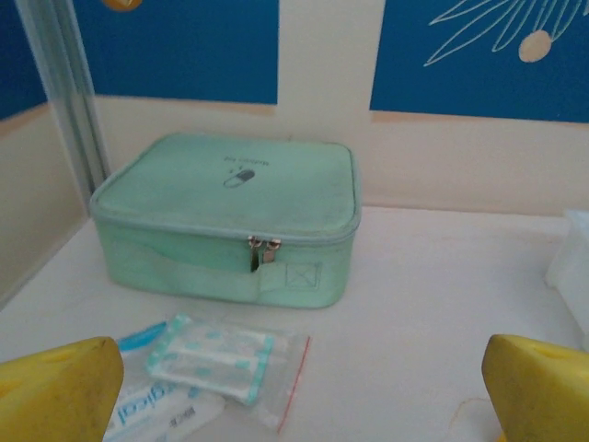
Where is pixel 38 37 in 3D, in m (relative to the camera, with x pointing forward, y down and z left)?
(0.420, -0.214, 0.301)

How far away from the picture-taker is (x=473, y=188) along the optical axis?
0.532 meters

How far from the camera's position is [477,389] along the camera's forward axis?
0.283 m

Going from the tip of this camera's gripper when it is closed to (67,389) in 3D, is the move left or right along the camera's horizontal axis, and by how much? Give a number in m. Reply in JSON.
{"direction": "left", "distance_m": 0.049}

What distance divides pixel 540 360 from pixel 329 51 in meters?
0.446

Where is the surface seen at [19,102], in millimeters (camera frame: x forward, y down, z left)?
(408, -134, 314)

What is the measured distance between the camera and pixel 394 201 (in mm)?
551

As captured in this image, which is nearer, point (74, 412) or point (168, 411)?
point (74, 412)

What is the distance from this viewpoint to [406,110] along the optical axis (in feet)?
1.580

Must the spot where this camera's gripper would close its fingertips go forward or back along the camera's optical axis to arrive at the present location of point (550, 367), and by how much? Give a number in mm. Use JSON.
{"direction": "back", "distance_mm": 23}

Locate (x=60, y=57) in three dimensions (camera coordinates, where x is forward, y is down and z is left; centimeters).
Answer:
(44.4, -20.2, 29.1)

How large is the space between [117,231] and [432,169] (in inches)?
16.47

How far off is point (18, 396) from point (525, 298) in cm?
42.5

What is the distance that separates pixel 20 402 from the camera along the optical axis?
0.063m

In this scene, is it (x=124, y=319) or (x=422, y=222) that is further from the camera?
(x=422, y=222)

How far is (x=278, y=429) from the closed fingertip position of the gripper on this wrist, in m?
0.192

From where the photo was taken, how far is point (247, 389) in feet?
0.876

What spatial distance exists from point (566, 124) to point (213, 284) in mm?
498

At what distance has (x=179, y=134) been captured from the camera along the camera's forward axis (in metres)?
0.475

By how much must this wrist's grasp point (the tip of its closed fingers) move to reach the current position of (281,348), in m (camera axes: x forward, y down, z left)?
(0.211, 0.073, 0.013)

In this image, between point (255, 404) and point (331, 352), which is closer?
point (255, 404)

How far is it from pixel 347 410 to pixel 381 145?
355 millimetres

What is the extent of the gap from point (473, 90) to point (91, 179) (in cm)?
54.0

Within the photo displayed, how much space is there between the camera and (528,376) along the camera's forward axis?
76 mm

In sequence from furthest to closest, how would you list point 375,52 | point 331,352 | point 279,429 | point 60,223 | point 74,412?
point 60,223 → point 375,52 → point 331,352 → point 279,429 → point 74,412

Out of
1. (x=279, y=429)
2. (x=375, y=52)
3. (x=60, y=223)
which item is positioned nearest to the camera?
(x=279, y=429)

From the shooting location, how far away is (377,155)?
0.517m
